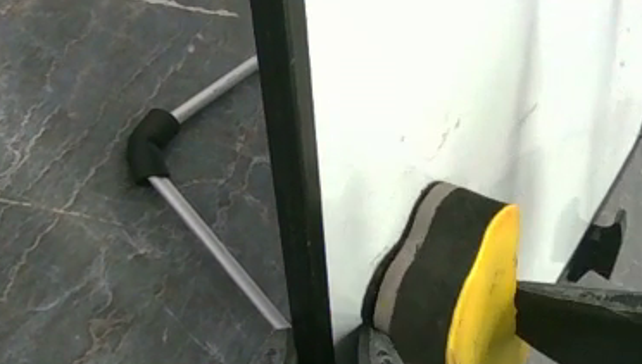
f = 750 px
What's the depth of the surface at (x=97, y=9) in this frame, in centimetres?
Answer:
24.8 cm
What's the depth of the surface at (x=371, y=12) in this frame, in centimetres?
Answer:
11.5 cm
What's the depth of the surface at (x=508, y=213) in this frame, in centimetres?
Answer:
14.4 cm
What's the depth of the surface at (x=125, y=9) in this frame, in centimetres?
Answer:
25.5 cm
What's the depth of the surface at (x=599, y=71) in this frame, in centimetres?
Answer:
25.3 cm
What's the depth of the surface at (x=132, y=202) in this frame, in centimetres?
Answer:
22.9 cm
